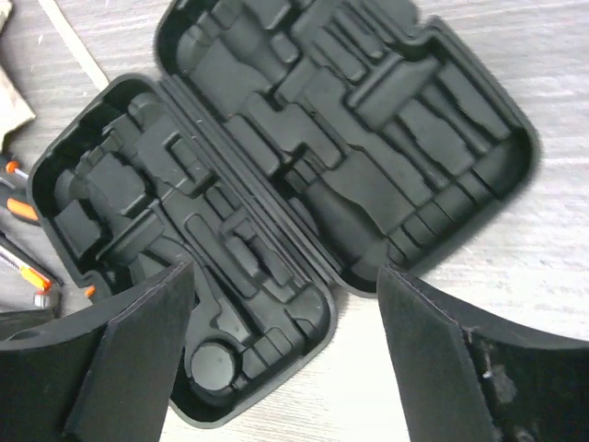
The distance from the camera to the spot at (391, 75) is 23.1 centimeters.
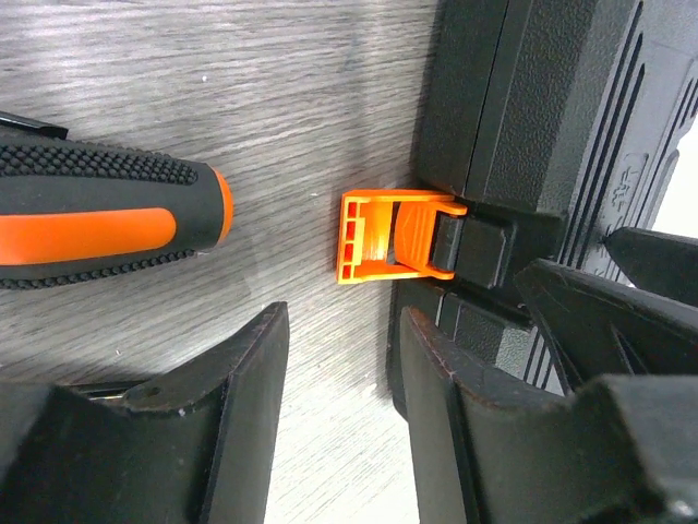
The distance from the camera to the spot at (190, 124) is 11.9 centimeters.
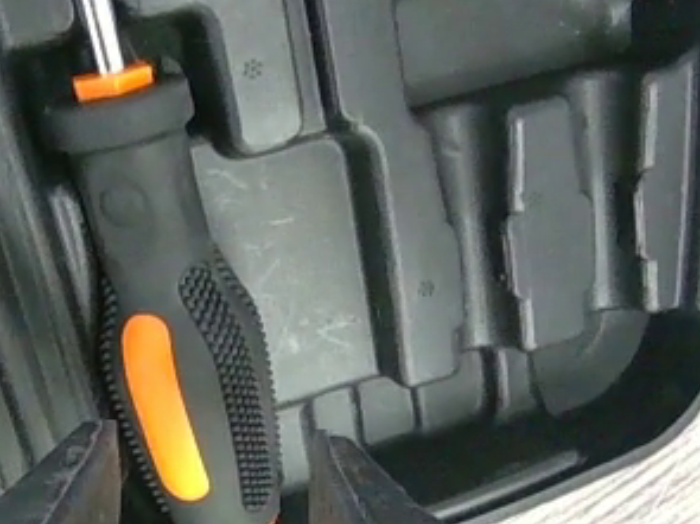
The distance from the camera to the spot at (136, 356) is 16.2 centimeters.
